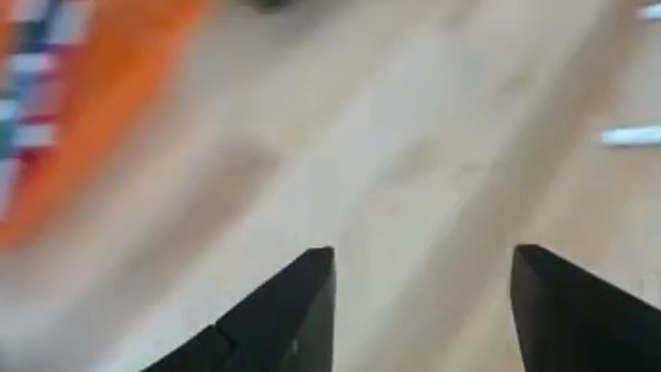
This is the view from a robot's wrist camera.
spatial distance point (480,174) to point (575,41) (cm) = 14.1
spatial distance point (291,20) to point (522,157) (cm) = 16.6
spatial distance point (640,155) to point (316,130) (cm) = 21.8
